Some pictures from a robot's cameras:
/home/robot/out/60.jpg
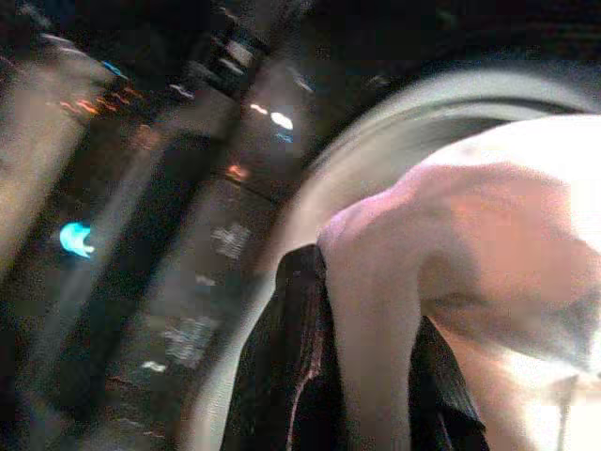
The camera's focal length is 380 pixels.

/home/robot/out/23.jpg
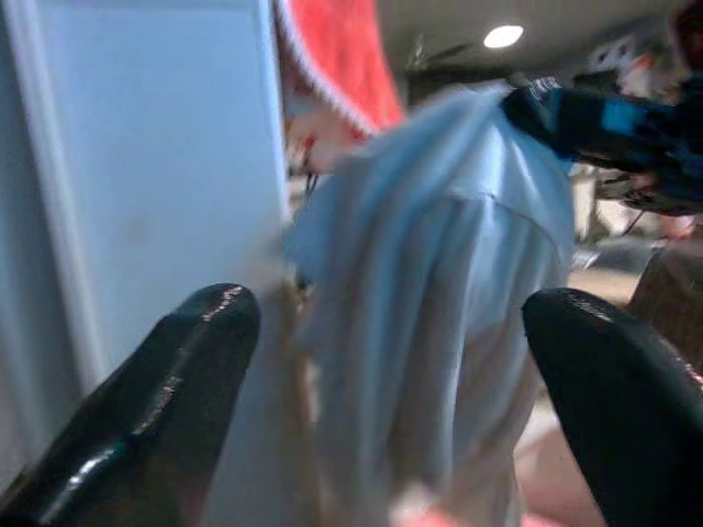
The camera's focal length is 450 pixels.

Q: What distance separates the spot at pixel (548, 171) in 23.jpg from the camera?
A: About 9 in.
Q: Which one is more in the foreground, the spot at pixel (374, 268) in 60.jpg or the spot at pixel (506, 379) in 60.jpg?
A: The spot at pixel (374, 268) in 60.jpg, by the look of it.
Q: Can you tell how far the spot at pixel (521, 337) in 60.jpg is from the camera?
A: The spot at pixel (521, 337) in 60.jpg sits about 3 in away.
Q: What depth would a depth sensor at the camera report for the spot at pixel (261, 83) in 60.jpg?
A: I'd say 13 in.
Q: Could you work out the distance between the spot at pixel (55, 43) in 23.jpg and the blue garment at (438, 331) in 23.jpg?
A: roughly 11 in
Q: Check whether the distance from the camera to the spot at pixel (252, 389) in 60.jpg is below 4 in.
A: yes
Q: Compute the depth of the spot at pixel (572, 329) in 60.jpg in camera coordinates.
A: Looks like 3 in.
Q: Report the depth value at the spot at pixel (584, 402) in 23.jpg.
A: The depth is 3 in.
